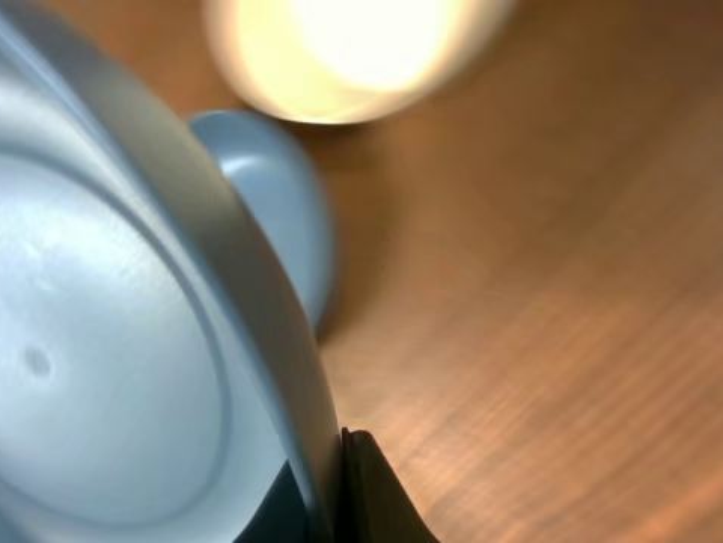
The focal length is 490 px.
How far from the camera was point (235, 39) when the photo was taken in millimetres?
334

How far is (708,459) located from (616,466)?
40mm

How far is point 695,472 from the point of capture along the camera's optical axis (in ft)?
0.79

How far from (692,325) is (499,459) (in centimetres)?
12.5

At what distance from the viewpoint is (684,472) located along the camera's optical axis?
0.793 ft

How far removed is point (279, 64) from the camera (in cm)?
33.7

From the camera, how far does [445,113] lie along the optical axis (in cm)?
30.2

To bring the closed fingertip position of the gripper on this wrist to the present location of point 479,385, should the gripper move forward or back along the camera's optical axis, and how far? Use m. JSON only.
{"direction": "forward", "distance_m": 0.198}

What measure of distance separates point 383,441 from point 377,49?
0.26m

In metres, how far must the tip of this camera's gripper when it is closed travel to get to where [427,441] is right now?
0.23

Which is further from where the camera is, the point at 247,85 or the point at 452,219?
the point at 247,85

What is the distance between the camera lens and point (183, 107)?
423mm

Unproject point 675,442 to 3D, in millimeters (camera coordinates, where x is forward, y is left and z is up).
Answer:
(243, -154, -84)

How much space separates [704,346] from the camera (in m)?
0.24

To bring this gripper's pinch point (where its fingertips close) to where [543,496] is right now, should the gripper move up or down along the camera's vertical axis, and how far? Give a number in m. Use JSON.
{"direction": "down", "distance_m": 0.091}

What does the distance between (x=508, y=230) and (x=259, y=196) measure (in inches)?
7.55

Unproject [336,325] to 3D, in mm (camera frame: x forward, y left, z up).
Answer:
(343, 18, -37)

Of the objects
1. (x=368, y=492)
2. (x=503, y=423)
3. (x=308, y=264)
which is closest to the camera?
(x=368, y=492)

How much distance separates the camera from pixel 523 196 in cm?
27.9

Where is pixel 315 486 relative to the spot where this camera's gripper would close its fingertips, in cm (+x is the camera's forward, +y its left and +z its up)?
(-2.7, 0.3, 0.5)

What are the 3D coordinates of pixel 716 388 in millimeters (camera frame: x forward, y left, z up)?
(235, -168, -55)

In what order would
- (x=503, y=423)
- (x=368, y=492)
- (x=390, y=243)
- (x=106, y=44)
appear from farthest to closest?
(x=106, y=44)
(x=390, y=243)
(x=503, y=423)
(x=368, y=492)

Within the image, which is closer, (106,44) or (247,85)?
(247,85)

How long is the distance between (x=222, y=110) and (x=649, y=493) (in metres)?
0.38

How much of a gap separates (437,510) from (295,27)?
1.122 feet

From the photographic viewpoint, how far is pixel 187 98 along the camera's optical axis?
421 mm
